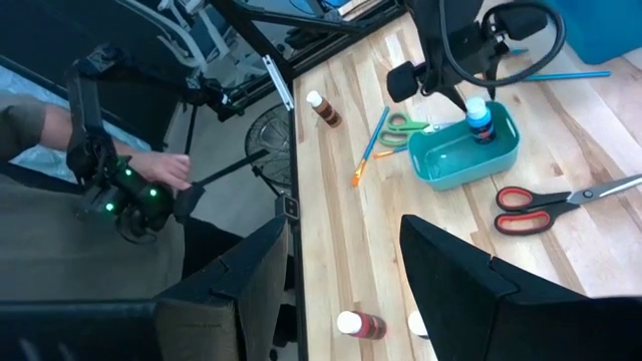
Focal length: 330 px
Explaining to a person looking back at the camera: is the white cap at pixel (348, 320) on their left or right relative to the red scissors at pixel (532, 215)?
Right

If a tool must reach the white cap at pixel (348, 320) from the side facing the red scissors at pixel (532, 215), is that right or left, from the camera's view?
Right

